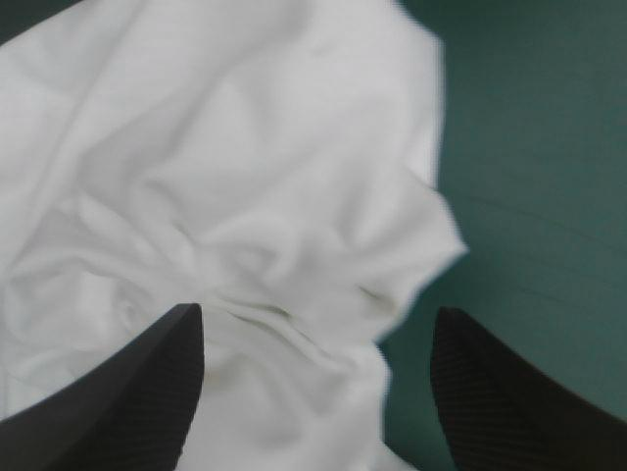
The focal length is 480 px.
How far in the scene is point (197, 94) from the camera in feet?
0.677

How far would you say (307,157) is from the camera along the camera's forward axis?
0.660 feet

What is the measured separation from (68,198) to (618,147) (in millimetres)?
227

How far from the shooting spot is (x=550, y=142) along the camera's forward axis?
0.611 ft

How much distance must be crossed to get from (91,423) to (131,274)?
0.511ft

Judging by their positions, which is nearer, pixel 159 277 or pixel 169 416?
pixel 169 416

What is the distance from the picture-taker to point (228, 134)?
0.206 metres

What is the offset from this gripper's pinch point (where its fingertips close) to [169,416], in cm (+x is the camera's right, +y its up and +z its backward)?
(-3.0, -0.9, 2.4)

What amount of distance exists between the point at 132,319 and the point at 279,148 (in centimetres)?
10.4

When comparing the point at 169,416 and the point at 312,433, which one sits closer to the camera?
the point at 169,416

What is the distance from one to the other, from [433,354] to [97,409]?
3.07 inches

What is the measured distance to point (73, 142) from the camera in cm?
21.6

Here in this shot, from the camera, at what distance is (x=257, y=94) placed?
0.202 m

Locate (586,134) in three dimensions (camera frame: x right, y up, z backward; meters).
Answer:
(0.103, 0.029, -0.183)

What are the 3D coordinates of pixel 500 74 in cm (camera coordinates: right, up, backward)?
(7.2, 5.3, -18.8)

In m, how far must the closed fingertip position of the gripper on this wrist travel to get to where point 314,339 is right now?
0.090

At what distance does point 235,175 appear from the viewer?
0.207 metres

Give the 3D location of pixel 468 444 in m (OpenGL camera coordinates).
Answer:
(0.031, -0.046, -0.098)

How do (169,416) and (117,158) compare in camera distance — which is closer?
(169,416)

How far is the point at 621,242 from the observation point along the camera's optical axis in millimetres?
185

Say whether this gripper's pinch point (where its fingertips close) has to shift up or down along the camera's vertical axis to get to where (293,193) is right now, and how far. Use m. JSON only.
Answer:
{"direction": "up", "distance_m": 0.040}

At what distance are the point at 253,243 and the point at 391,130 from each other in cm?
7.5

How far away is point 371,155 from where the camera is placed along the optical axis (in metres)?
0.194

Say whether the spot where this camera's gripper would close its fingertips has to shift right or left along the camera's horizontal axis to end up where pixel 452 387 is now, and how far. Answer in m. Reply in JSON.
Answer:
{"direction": "right", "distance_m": 0.029}

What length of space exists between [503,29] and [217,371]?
0.607ft
